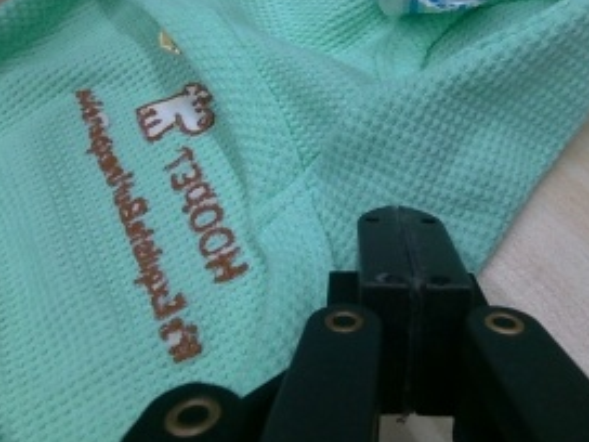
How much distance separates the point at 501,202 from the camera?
0.094 metres

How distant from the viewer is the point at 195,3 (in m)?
0.146

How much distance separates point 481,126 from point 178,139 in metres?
0.084

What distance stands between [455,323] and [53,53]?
160 mm

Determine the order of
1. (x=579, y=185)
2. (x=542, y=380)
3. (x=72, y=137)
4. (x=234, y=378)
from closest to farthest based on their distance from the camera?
(x=542, y=380) → (x=234, y=378) → (x=579, y=185) → (x=72, y=137)

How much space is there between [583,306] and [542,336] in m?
0.050

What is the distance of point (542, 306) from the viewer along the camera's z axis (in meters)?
0.102

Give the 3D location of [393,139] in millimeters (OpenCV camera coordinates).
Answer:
(20, -16, 92)

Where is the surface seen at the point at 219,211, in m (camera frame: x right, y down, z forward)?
(-0.016, -0.002, 0.107)

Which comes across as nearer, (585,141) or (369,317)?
(369,317)

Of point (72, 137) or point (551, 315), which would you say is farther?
point (72, 137)

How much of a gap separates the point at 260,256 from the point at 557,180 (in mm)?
78

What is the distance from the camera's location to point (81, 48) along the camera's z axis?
0.163 metres

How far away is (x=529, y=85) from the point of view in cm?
9.0

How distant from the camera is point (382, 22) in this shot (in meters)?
0.137

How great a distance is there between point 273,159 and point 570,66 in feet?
0.217

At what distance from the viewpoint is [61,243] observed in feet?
0.423

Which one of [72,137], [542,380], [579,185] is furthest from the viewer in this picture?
[72,137]

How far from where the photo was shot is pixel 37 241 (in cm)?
13.1

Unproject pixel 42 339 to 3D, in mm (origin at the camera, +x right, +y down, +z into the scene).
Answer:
(-59, 28, 119)

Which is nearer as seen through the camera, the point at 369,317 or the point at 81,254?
the point at 369,317

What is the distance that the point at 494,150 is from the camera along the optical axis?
93 millimetres

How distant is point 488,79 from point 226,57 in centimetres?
6.6
